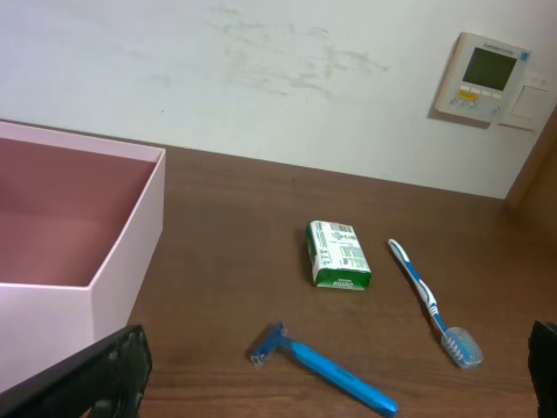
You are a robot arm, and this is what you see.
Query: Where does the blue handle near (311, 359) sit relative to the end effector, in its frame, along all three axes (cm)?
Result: Left 1.5 cm, down 15.3 cm, forward 14.1 cm
